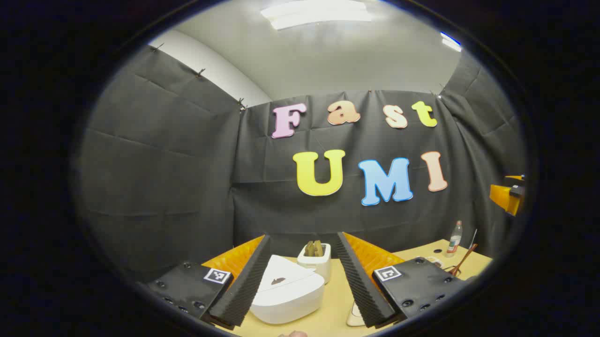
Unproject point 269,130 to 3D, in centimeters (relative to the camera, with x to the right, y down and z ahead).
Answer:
(-25.2, -36.3, 117.5)

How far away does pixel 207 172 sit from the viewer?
3.013ft

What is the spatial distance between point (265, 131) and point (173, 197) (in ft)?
2.96

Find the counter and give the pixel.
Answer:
(333, 299)

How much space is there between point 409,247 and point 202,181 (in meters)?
1.50

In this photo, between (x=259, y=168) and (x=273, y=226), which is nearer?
(x=273, y=226)

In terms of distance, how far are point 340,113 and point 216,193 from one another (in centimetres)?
116.2

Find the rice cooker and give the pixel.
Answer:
(288,289)

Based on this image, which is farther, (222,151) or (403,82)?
(403,82)

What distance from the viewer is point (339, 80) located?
237.8 cm

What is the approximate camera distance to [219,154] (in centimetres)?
104.5

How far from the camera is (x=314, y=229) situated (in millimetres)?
890

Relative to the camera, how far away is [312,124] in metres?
1.09

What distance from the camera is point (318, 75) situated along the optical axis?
2.29 meters

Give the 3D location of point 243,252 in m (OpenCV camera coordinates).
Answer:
(-0.048, 0.079, 0.100)

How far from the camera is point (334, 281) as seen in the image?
1.575 ft

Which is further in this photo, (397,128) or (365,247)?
(397,128)

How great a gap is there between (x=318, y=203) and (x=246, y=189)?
54.3 cm

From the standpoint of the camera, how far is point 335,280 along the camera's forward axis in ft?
1.58
